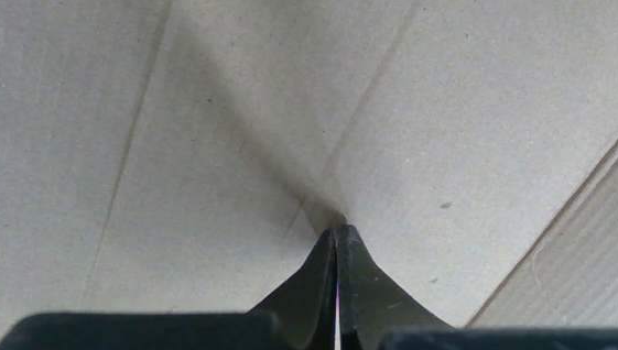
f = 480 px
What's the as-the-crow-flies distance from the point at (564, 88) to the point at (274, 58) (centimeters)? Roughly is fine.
approx 9 cm
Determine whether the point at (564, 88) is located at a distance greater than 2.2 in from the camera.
Yep.
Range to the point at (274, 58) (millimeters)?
I'd say 114 mm.
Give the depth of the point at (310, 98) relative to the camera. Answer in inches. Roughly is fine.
It's about 5 in away.
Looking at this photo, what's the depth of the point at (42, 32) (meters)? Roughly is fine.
About 0.10 m from the camera.
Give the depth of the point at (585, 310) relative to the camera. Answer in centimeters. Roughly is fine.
The point at (585, 310) sits about 19 cm away.
